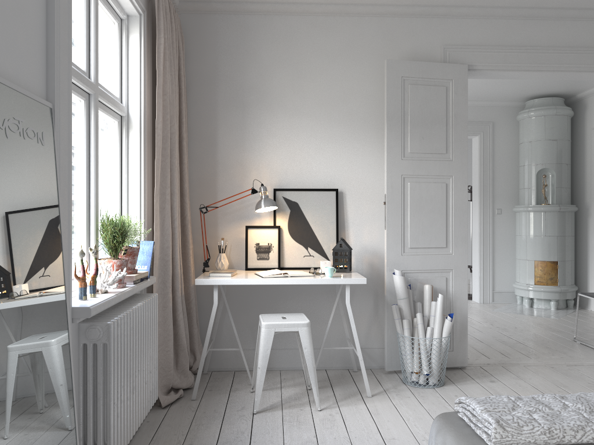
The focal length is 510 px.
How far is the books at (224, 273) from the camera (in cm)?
348.6
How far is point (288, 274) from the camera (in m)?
3.466
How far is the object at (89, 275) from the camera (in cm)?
219.1
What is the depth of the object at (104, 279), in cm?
232.1
